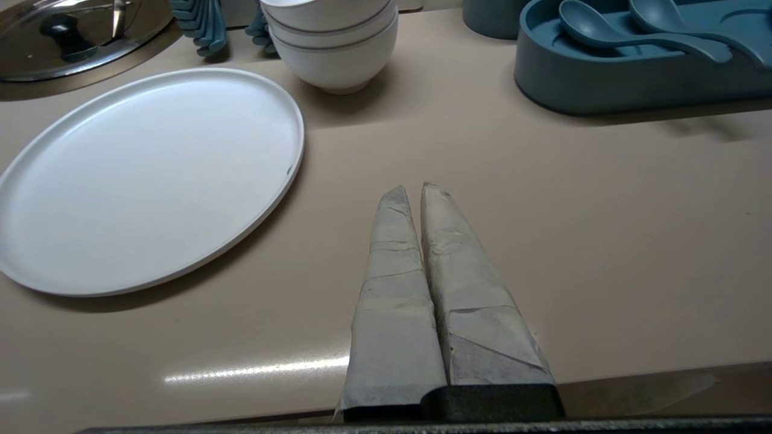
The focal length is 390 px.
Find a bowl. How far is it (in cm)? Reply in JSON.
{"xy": [339, 68], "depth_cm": 32.4}
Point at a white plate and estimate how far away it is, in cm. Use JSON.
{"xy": [148, 179], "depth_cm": 32.0}
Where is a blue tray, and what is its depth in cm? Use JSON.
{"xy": [582, 80], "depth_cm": 30.4}
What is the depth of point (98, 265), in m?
0.272
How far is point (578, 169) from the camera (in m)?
0.299
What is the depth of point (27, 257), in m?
0.278
